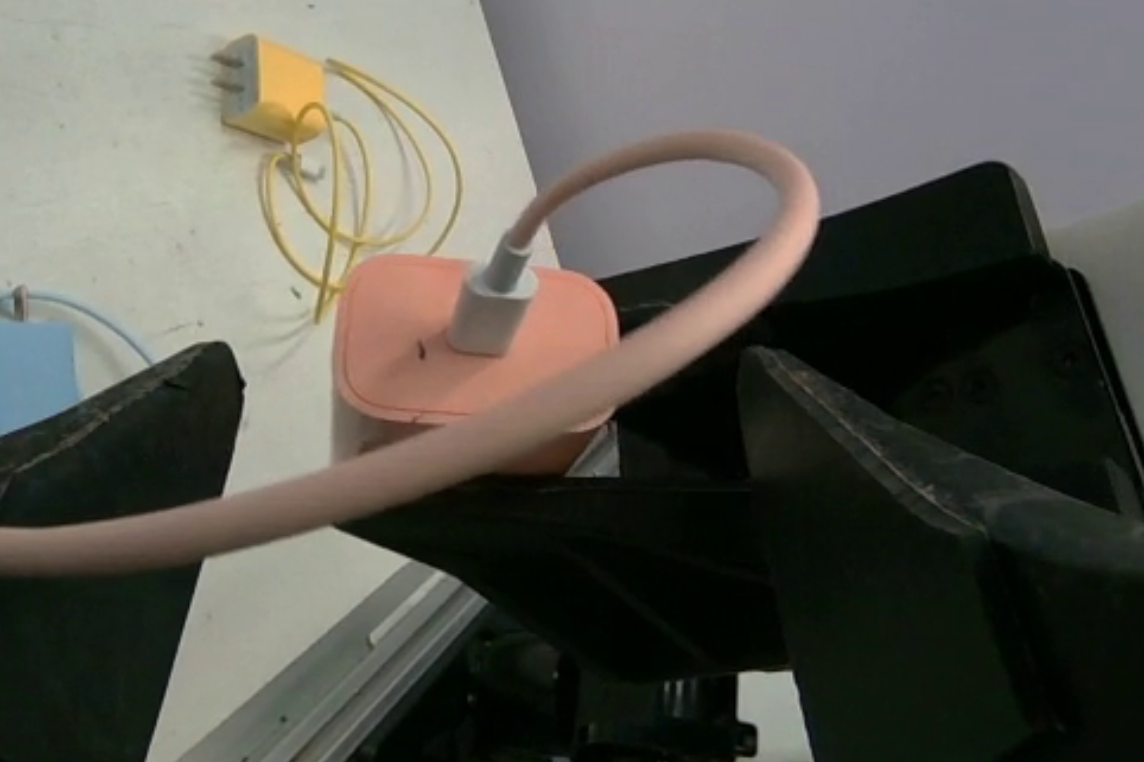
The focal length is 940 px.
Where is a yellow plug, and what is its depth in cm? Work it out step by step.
Position in the image: (271, 84)
Edges: (221, 90), (323, 90)
Span in pixels = 323 − 221 = 102 px
True span ≈ 5.0 cm
Distance from the camera = focal length × true span ÷ span in pixels = 940 × 5.0 ÷ 102 = 46.1 cm
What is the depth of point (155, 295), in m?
0.39
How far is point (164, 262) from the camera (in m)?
0.40
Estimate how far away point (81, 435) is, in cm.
10.2
